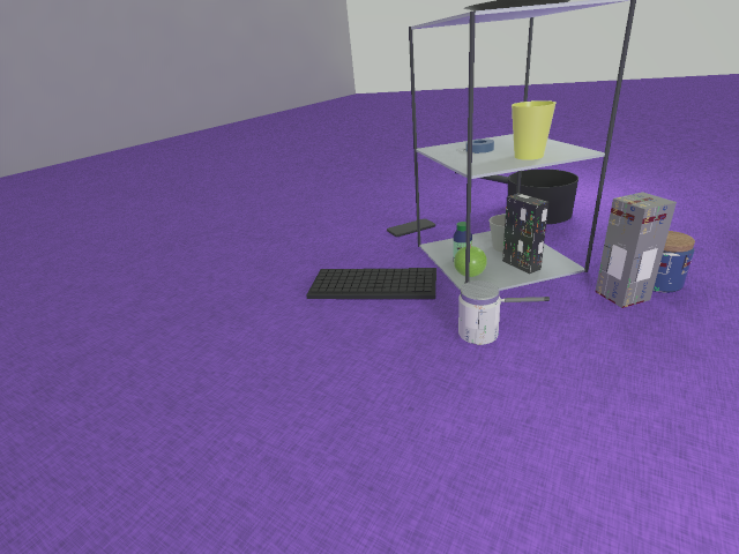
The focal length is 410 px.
Query: Compute the depth of the keyboard near x=374, y=284 in camera coordinates. Report lengths in cm. Digits only.
Result: 97.7
Query: How far into the scene is the cup near x=531, y=128, counting from the camera? Report lengths in cm. Digits only.
Result: 81.7
Query: What's the range from the camera to the box near x=634, y=247? Report lengths in cm. Digits only.
Result: 76.9
Query: Depth estimate for the pot near x=553, y=195, please. Report lengths in cm. Digits only.
Result: 118.6
Query: Guess how far the point at x=201, y=336 is from the lens. Report lengths in cm. Digits only.
Result: 88.4
